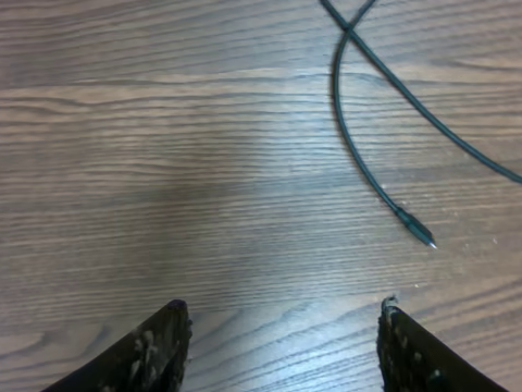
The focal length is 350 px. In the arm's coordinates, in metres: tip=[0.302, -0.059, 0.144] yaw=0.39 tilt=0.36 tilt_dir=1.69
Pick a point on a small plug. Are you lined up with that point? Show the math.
Small plug: at (422, 233)
Where the gripper would land: (266, 222)
Error right in the image ≈ 0.109 m
Error up in the image ≈ -0.007 m
Image right, in the arm's axes = (cos(yaw), sin(yaw)) = (cos(0.39), sin(0.39)) = (0.925, 0.380)
Image up, in the arm's axes = (-sin(yaw), cos(yaw)) = (-0.380, 0.925)
Move = error right * image right + error up * image up = 0.109 * (0.925, 0.380) + (-0.007) * (-0.380, 0.925) = (0.103, 0.035) m
New position = tip + move = (0.302, -0.059) + (0.103, 0.035) = (0.405, -0.024) m
Length of the move = sqrt(0.103^2 + 0.035^2) = 0.109 m
Lined up (within 0.02 m)? 0.109 >= 0.02, so no
